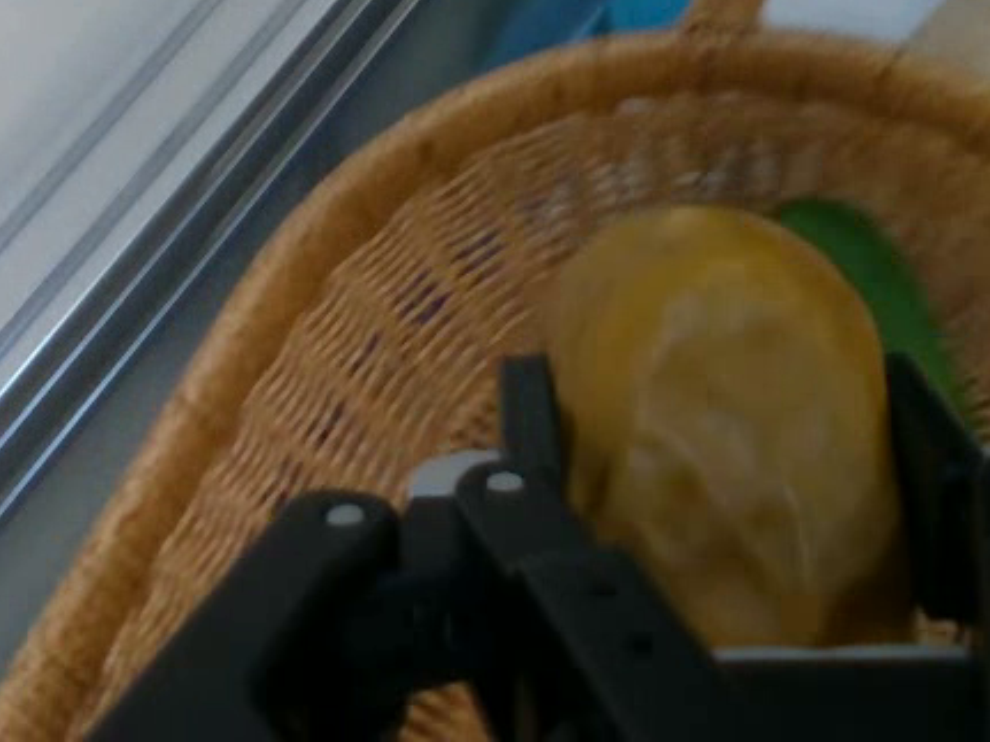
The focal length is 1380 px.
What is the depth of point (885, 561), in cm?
15.8
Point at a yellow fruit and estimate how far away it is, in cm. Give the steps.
Pixel: (717, 361)
Endpoints: (573, 447), (885, 409)
Size in the image = √((885 − 573)² + (447 − 409)²) = 314 px
True size ≈ 3.7 cm
Distance = focal length × true size ÷ size in the image = 1380 × 3.7 ÷ 314 = 16.3 cm
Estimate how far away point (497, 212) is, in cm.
39.8
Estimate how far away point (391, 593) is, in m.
0.131
